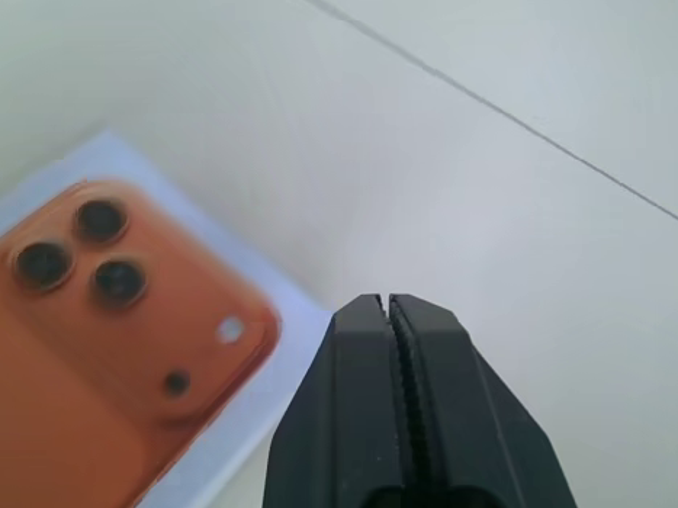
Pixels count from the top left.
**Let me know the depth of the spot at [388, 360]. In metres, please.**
Roughly 0.072 m from the viewpoint.

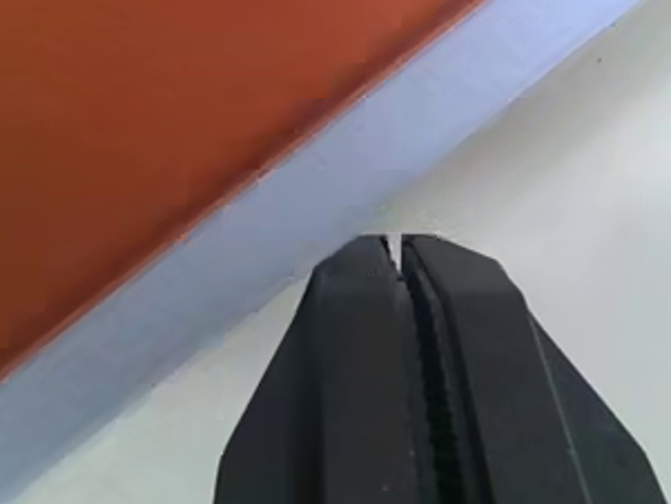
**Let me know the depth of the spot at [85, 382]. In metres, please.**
Roughly 0.088 m from the viewpoint.

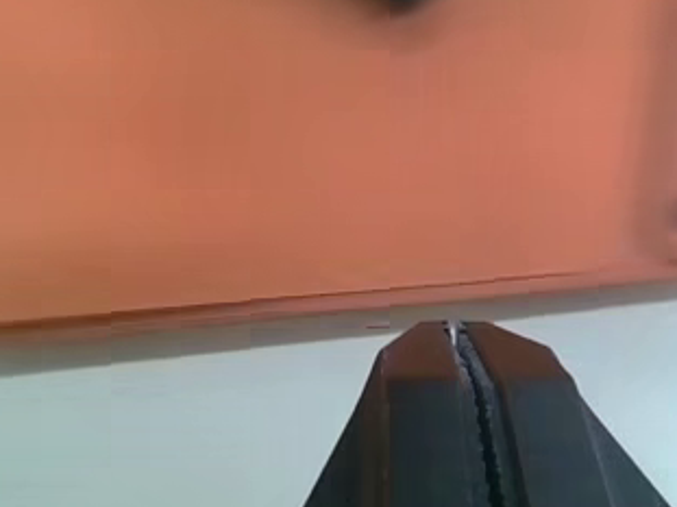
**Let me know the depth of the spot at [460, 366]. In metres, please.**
Roughly 0.081 m from the viewpoint.

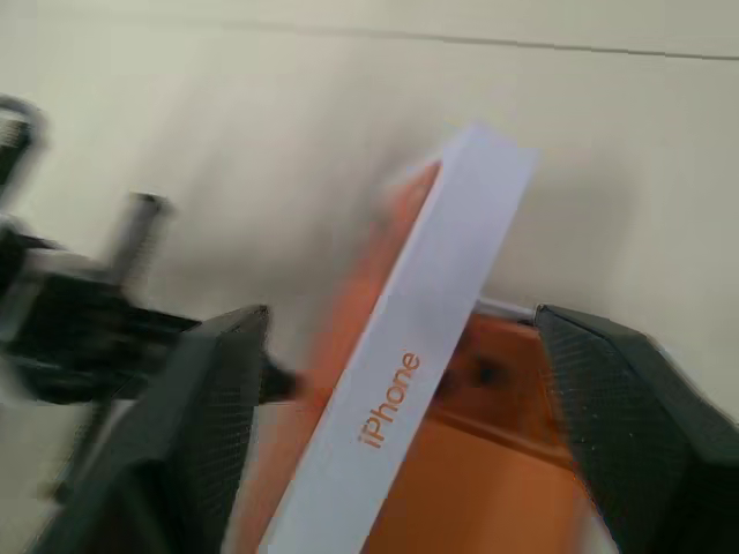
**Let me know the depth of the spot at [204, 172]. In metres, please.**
Roughly 0.312 m from the viewpoint.

